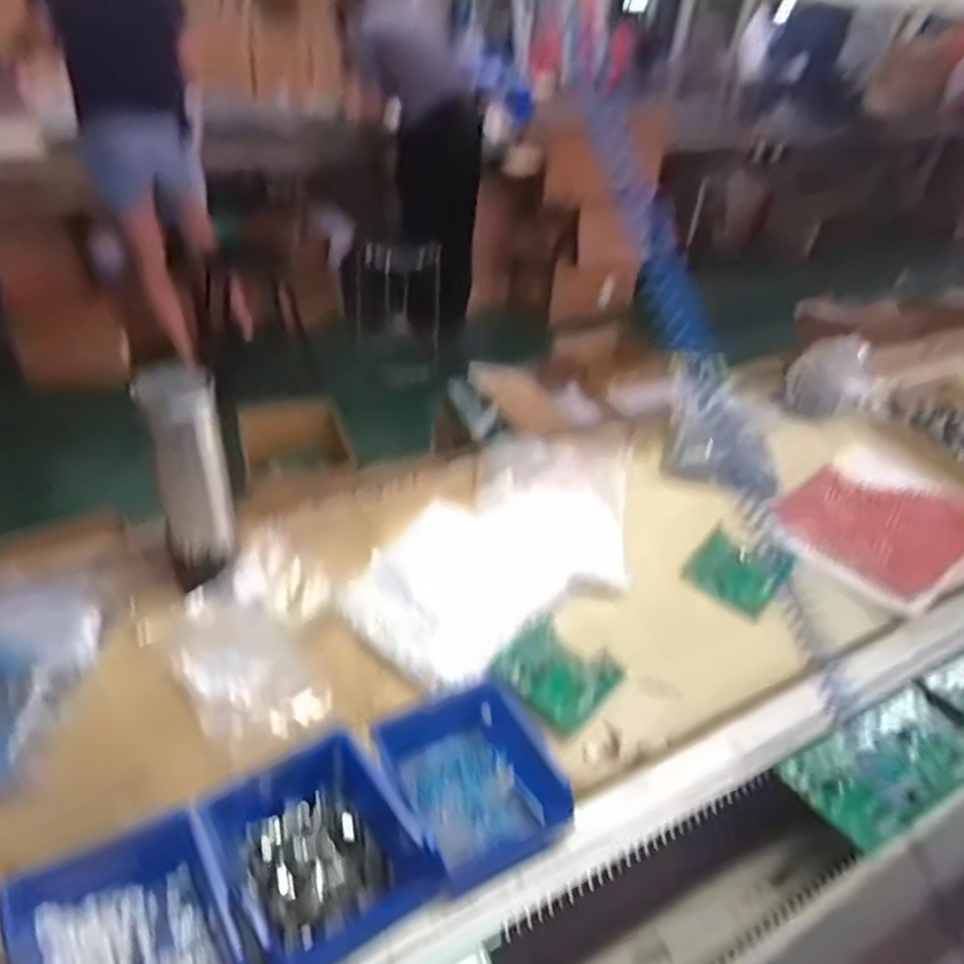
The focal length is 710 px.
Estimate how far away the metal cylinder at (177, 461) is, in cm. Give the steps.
Endpoints: (166, 364), (217, 574)
Real size ~ 19.2 cm
Apparent size = sqrt((217 - 166)**2 + (574 - 364)**2) = 216 px
Depth = focal length * real size / apparent size = 710 * 19.2 / 216 = 63.1 cm
